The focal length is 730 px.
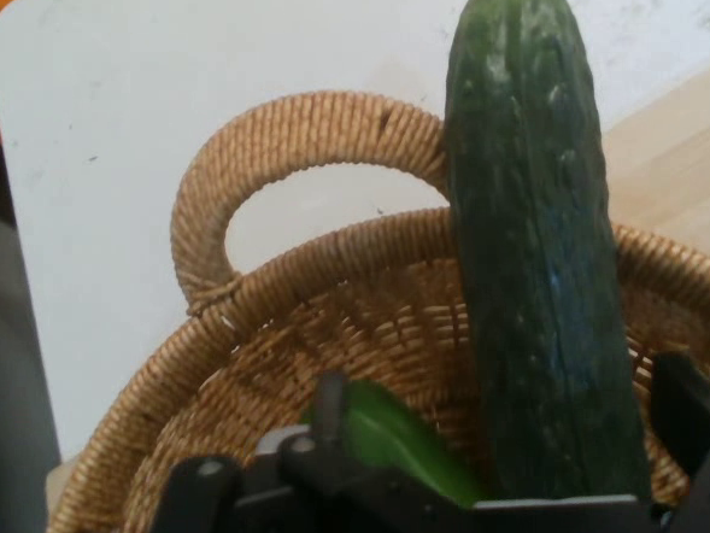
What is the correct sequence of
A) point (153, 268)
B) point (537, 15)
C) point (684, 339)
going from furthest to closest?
point (153, 268) > point (684, 339) > point (537, 15)

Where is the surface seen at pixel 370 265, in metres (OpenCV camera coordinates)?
(0.005, 0.000, 0.243)

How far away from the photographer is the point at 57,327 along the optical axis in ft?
1.27

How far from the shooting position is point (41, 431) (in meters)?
0.72

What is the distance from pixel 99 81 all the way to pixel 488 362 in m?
0.34

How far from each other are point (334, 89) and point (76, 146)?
161mm

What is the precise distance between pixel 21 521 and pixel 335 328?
0.53 meters

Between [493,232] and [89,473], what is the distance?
0.511 ft

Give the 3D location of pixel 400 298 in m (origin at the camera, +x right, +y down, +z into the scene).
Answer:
(0.016, 0.011, 0.252)

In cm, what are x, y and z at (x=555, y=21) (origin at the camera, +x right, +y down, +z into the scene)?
(4.8, -5.9, 17.6)

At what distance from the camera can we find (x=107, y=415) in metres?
0.24

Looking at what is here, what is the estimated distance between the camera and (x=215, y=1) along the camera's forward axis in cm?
43.2

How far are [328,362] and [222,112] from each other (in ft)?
0.62

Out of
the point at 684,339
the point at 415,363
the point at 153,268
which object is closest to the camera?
the point at 684,339

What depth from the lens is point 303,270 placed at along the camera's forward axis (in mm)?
243

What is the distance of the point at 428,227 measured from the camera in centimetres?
23.2

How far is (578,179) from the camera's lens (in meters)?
0.17

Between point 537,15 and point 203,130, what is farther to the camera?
point 203,130

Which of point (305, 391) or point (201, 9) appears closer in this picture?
point (305, 391)

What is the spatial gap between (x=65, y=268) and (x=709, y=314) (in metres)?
0.32

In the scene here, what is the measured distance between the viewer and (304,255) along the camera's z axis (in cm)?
24.1

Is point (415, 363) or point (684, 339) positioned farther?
point (415, 363)

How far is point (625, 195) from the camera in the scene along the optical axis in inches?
11.57
